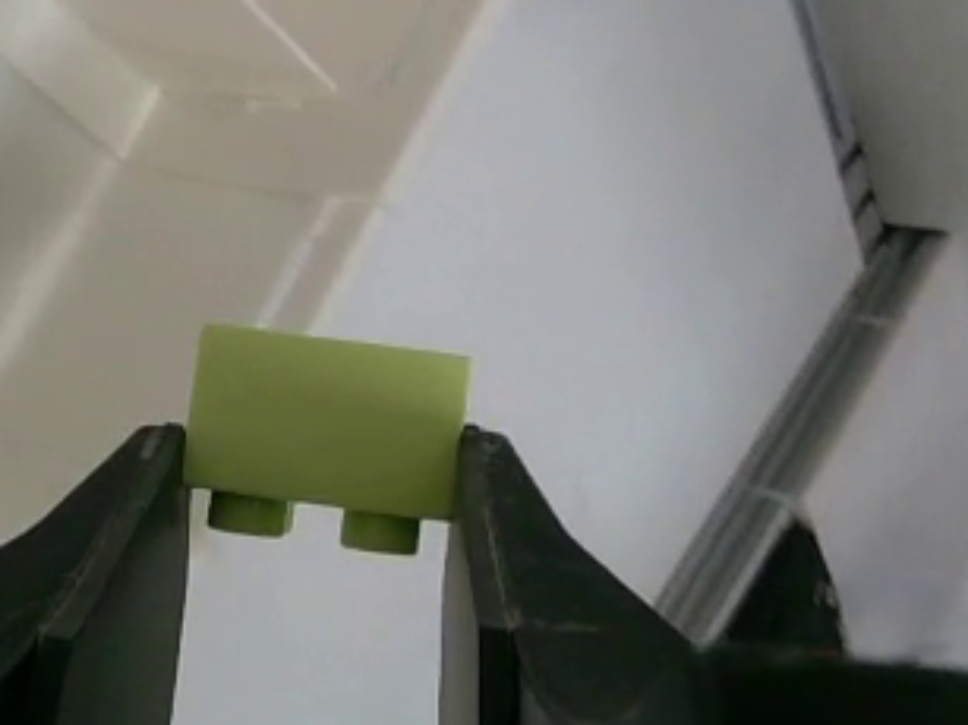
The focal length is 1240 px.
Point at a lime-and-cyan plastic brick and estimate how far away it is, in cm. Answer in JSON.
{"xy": [342, 423], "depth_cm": 13.8}
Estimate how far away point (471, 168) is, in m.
0.402
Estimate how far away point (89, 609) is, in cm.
9.0
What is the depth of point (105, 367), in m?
0.273
